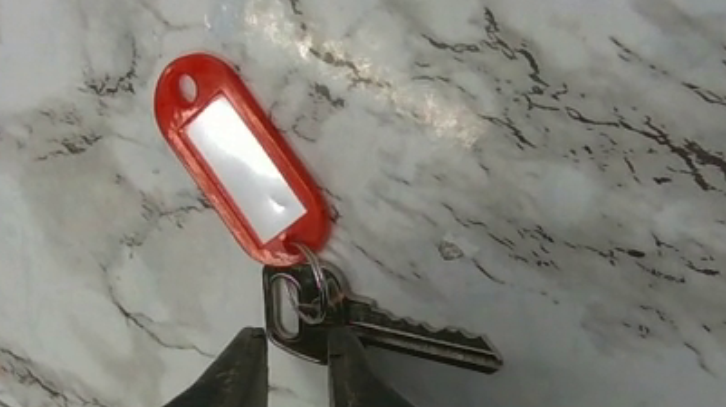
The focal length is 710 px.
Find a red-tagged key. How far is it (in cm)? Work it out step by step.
Pixel: (214, 123)
Endpoints: (172, 64), (298, 243)
Size in the image = sqrt((298 - 172)**2 + (243 - 64)**2) = 219 px
Actual size ~ 4.6 cm
Depth = focal length * actual size / size in the image = 710 * 4.6 / 219 = 14.9 cm
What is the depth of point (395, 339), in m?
0.148
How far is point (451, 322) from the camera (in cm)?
14.0
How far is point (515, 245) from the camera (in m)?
0.128
